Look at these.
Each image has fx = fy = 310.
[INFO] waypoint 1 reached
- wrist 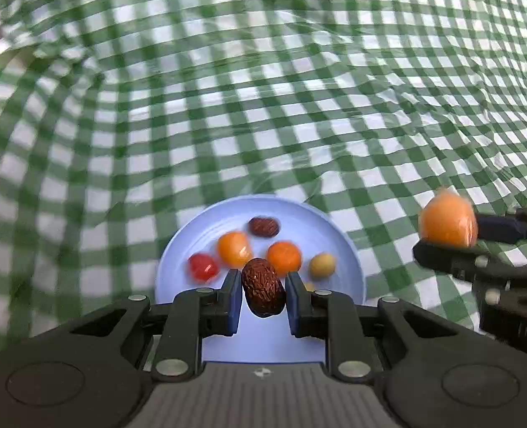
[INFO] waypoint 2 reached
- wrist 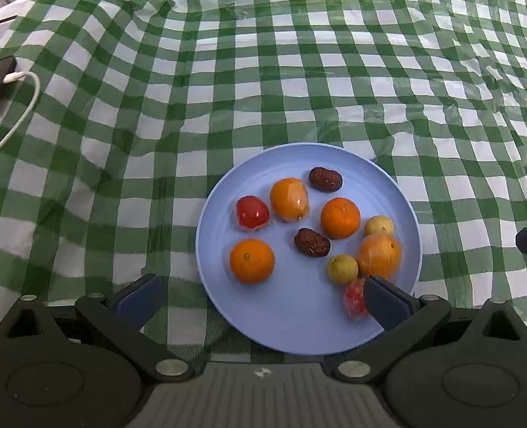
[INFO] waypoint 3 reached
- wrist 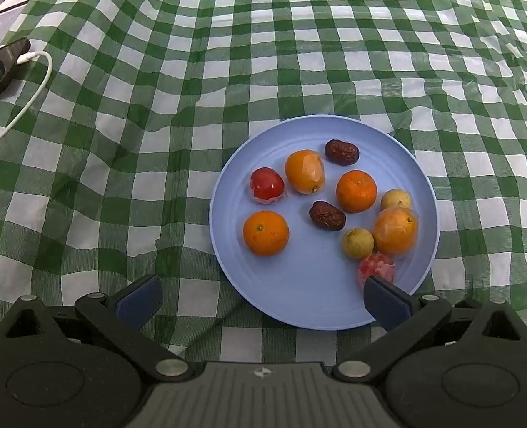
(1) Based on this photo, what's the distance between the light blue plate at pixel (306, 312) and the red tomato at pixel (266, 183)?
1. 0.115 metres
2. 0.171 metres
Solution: 1
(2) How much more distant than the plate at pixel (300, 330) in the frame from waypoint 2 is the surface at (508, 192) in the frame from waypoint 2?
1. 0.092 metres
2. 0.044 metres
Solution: 2
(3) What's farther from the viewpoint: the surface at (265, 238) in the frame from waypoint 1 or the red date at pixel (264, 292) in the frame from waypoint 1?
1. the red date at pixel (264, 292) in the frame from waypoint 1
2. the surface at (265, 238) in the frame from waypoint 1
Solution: 2
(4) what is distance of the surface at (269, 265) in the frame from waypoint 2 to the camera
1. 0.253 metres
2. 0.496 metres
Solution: 1
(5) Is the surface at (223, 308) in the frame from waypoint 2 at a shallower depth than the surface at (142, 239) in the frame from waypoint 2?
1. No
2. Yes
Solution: 2
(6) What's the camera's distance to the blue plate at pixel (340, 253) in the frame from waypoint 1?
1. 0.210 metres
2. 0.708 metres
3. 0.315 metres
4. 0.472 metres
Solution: 3
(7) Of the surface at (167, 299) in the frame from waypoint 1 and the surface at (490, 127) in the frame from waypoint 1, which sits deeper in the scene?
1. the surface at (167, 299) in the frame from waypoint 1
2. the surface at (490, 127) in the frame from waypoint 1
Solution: 2
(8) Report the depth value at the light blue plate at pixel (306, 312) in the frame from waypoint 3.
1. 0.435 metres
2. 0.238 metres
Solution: 2
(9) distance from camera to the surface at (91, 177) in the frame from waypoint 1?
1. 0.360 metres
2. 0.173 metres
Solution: 1
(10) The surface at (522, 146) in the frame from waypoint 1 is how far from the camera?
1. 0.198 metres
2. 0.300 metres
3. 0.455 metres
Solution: 3
